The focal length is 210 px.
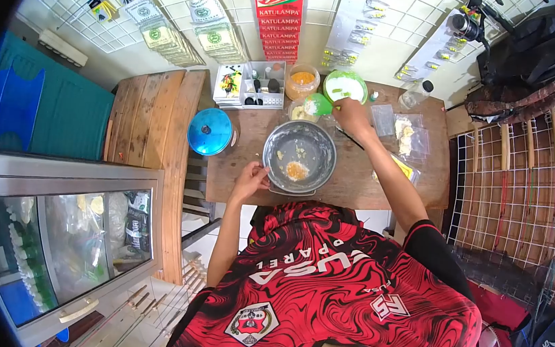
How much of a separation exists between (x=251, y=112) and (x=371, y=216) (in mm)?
1175

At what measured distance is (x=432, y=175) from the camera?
660 mm

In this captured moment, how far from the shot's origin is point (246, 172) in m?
0.521

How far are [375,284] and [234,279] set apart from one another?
0.235 meters

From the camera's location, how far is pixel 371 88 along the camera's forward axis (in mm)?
700

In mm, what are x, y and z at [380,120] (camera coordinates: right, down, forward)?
(381, -198, 691)

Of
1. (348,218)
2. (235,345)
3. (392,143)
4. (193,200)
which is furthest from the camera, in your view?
(193,200)

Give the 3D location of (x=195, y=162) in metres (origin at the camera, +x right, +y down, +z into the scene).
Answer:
(-0.570, -0.075, 1.362)

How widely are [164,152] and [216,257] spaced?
0.413 metres

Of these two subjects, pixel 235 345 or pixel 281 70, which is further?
pixel 281 70

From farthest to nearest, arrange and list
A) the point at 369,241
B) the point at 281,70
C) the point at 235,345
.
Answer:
1. the point at 281,70
2. the point at 369,241
3. the point at 235,345

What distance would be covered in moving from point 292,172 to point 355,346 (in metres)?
0.530

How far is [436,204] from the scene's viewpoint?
2.152 ft

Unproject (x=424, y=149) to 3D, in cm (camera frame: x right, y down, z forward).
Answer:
(57.2, -9.3, 66.0)

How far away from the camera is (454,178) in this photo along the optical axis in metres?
0.682

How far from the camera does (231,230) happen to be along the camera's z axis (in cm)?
45.2

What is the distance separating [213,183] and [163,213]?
0.691 feet

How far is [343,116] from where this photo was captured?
444 millimetres

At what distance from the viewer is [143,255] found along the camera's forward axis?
0.543m

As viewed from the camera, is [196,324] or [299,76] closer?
[196,324]

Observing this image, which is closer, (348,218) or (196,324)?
(196,324)

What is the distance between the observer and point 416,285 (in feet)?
0.677

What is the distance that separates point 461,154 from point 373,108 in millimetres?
472
